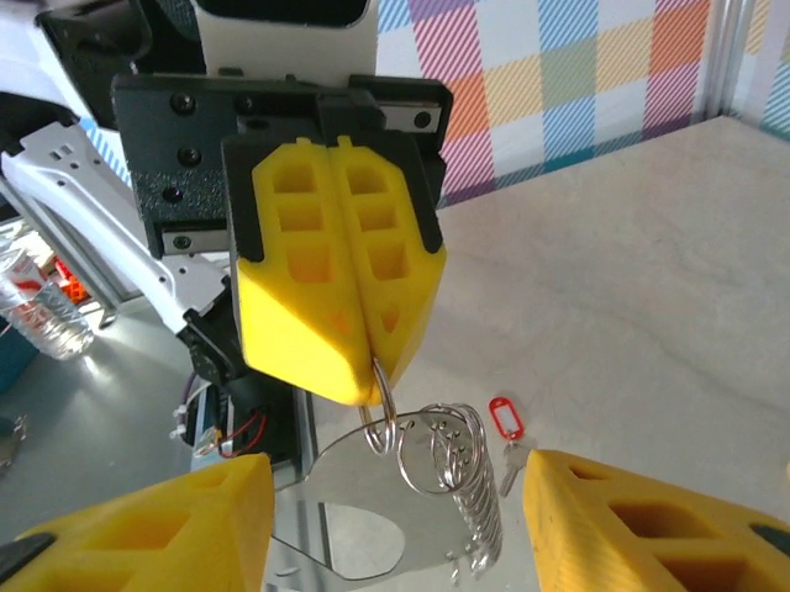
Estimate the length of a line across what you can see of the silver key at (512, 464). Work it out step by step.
Real span ≈ 4.8 cm
Edge pixels: (502, 496), (519, 445)
Span in the image = √((519 − 502)² + (496 − 445)²) = 54 px
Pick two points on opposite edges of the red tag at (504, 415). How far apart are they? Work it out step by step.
Real span ≈ 4.7 cm
Edge pixels: (495, 397), (517, 440)
Span in the image = √((517 − 495)² + (440 − 397)²) = 48 px
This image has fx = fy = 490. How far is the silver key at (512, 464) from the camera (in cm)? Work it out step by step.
Distance = focal length × real span / span in the image = 490 × 4.8 / 54 = 43.6 cm
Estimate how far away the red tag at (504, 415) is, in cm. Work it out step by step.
Distance = focal length × real span / span in the image = 490 × 4.7 / 48 = 48.0 cm
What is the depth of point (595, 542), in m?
0.061
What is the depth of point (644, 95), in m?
0.771
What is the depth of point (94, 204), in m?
0.402
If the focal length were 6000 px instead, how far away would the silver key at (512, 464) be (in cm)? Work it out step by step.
Distance = focal length × real span / span in the image = 6000 × 4.8 / 54 = 533.3 cm
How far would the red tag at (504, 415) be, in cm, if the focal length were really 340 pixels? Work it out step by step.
Distance = focal length × real span / span in the image = 340 × 4.7 / 48 = 33.3 cm
